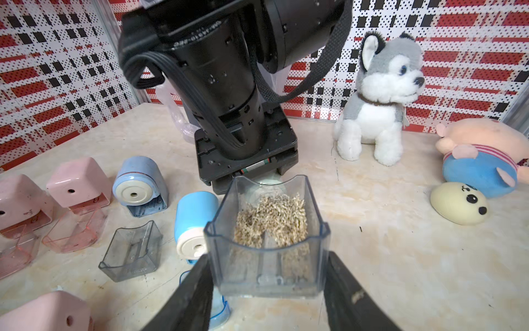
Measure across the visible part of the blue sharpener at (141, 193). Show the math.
True size ≈ 10.0 cm
Edges: (127, 159), (150, 214)
Apparent size = √((150 − 127)² + (214 − 159)²) = 60 px
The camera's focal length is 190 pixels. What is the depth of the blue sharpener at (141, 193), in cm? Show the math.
Depth = focal length × true size ÷ apparent size = 190 × 10.0 ÷ 60 = 31.7 cm
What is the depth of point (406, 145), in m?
0.471
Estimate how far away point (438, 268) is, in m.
0.251
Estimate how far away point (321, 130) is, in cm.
54.3
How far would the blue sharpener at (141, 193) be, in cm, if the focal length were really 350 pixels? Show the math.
Depth = focal length × true size ÷ apparent size = 350 × 10.0 ÷ 60 = 58.3 cm
